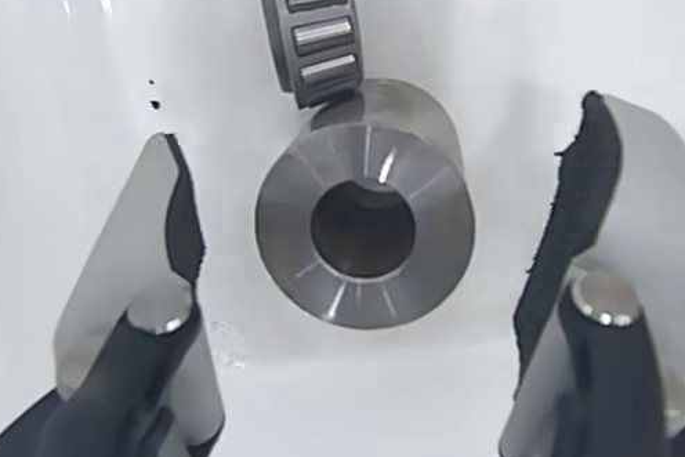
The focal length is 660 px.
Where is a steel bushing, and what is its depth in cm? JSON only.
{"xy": [363, 225], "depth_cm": 11.7}
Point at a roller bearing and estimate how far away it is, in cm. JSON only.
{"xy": [308, 26], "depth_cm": 11.7}
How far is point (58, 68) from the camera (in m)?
0.162
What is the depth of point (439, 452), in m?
0.176
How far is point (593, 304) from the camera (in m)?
0.082
